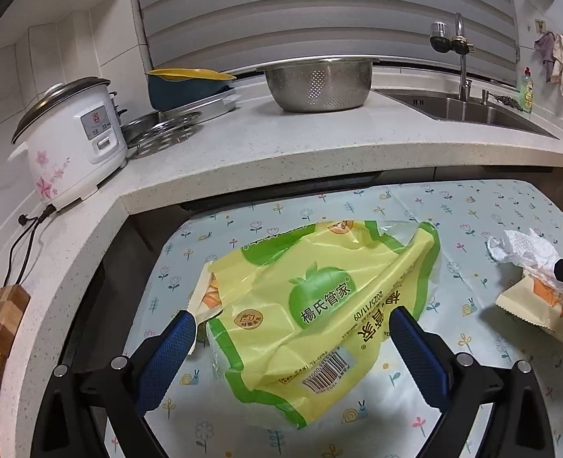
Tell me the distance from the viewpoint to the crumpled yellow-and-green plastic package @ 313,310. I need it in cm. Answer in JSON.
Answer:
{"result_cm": 13.8}
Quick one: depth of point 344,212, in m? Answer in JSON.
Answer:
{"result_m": 0.304}
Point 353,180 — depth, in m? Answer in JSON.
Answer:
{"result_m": 0.331}
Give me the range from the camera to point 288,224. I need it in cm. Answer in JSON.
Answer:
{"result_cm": 30.7}
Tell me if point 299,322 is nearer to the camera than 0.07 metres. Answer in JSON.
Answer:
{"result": false}
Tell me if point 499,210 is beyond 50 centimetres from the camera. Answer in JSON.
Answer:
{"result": false}
